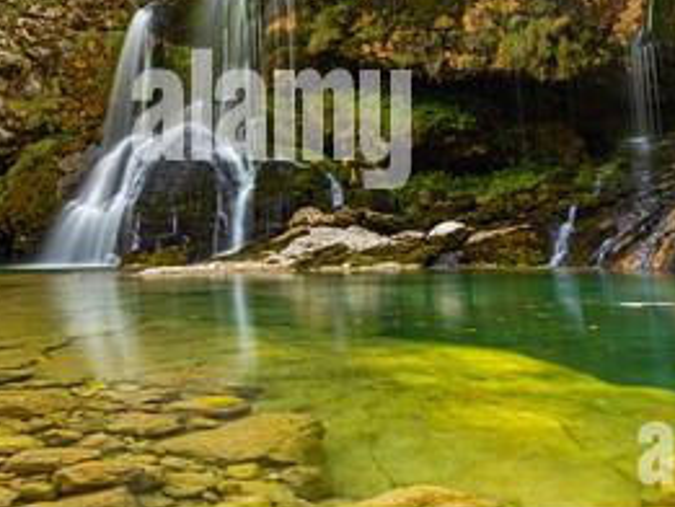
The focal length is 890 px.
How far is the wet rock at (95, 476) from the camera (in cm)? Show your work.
Edge pixels: (53, 480), (147, 465)
Actual span: about 27.2 cm
Span in pixels = sqrt((147 - 53)^2 + (480 - 465)^2) = 95 px
Depth = focal length * actual span / span in pixels = 890 * 27.2 / 95 = 254.8 cm
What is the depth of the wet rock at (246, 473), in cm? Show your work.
Edge pixels: (224, 473), (263, 471)
Actual span: about 11.3 cm
Span in pixels = sqrt((263 - 224)^2 + (473 - 471)^2) = 39 px
Depth = focal length * actual span / span in pixels = 890 * 11.3 / 39 = 257.9 cm
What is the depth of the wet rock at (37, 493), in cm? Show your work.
Edge pixels: (19, 496), (56, 488)
Actual span: about 10.0 cm
Span in pixels = sqrt((56 - 19)^2 + (496 - 488)^2) = 38 px
Depth = focal length * actual span / span in pixels = 890 * 10.0 / 38 = 234.2 cm
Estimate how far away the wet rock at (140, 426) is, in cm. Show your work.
Edge pixels: (107, 423), (182, 427)
Actual span: about 26.1 cm
Span in pixels = sqrt((182 - 107)^2 + (427 - 423)^2) = 75 px
Depth = focal length * actual span / span in pixels = 890 * 26.1 / 75 = 309.7 cm
